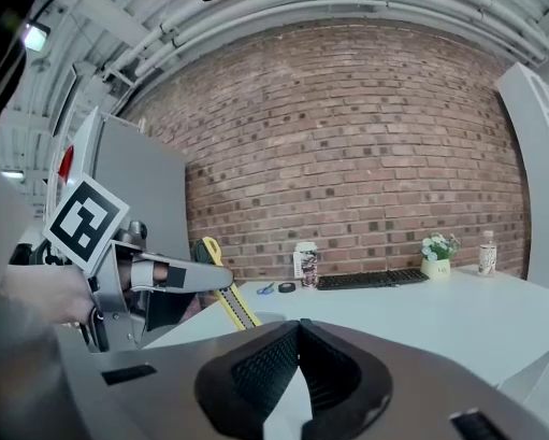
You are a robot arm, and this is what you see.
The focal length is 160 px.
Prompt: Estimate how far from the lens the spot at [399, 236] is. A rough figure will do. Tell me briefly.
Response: It's roughly 591mm from the lens.

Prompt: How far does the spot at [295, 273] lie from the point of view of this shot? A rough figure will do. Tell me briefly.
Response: 591mm from the camera.

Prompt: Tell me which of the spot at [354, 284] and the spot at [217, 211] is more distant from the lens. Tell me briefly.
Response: My answer is the spot at [217, 211].

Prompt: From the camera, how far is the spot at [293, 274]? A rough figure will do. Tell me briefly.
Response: The spot at [293, 274] sits about 740mm away.

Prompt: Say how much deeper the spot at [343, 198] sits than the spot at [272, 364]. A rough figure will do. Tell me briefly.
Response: About 617mm further away.

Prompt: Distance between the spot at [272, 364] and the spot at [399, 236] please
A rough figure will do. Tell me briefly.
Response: Roughly 763mm.

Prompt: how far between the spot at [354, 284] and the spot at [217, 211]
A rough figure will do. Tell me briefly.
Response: That's roughly 757mm.

